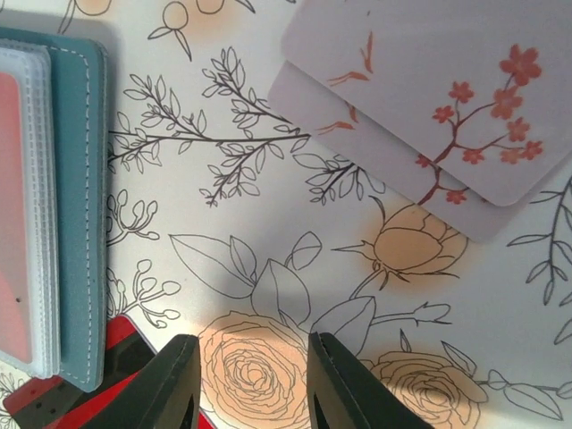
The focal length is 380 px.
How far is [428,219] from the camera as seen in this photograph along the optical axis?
0.267 feet

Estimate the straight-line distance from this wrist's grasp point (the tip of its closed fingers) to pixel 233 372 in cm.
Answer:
1.7

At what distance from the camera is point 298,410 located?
4.10 inches

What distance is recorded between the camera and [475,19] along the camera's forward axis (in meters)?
0.068

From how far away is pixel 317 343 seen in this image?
8.9cm

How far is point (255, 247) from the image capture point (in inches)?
3.67

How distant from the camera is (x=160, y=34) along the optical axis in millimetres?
84

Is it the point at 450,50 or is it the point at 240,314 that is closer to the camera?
the point at 450,50

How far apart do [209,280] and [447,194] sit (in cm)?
6.0

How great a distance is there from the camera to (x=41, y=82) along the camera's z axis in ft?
0.275

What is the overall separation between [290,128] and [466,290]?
50mm

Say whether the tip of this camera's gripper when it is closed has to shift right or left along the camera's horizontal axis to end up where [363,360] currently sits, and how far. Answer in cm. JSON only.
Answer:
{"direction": "right", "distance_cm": 2.5}

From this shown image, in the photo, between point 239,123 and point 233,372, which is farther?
point 233,372

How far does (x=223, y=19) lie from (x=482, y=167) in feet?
0.195

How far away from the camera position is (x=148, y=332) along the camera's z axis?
0.362 feet

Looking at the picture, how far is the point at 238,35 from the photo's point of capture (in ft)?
0.263

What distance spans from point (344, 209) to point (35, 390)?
134 mm

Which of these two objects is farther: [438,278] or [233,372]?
[233,372]

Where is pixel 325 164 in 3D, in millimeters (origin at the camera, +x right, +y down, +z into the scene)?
(8, -11, 83)

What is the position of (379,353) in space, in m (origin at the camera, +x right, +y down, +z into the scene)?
(0.022, 0.033, 0.093)

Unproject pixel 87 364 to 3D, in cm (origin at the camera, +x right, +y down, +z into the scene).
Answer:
(-6.2, 4.7, 11.4)

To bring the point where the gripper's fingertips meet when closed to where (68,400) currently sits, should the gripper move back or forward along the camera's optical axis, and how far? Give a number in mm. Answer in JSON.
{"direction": "forward", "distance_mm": 35}

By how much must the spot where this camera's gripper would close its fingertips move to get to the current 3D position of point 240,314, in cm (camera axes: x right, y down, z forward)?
(-0.5, -0.9, 0.5)

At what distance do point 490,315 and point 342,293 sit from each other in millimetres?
30
